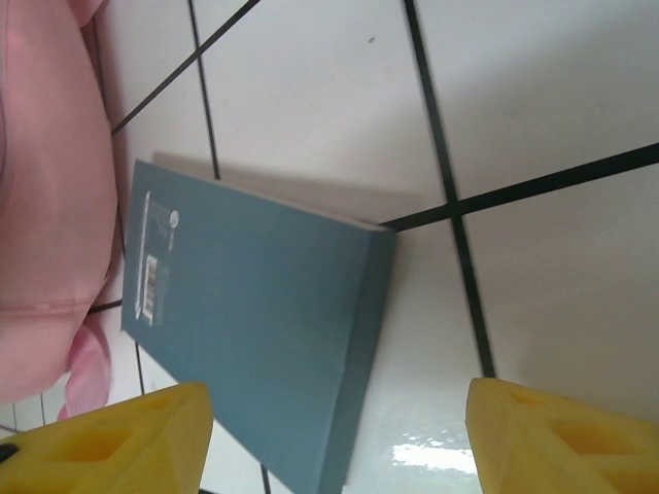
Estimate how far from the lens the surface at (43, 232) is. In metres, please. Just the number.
0.207
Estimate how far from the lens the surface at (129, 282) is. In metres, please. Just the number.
0.209
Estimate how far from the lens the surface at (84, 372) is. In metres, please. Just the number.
0.262
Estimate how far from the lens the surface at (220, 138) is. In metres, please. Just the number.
0.173
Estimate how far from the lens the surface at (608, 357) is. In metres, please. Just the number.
0.087
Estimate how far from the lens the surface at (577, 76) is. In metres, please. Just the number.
0.089
